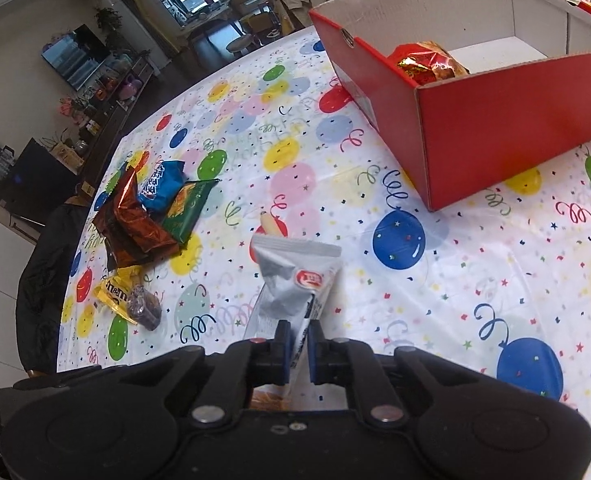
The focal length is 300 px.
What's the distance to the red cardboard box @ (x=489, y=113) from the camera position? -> 13.8 cm
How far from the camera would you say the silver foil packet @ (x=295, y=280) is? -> 15.0 cm
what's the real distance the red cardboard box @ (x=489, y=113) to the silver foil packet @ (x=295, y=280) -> 14.6 cm
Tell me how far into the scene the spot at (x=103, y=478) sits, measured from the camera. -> 3.0 cm
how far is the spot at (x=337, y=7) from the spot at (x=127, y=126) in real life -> 343.5 cm
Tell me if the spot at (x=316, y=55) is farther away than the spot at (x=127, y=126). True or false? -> false
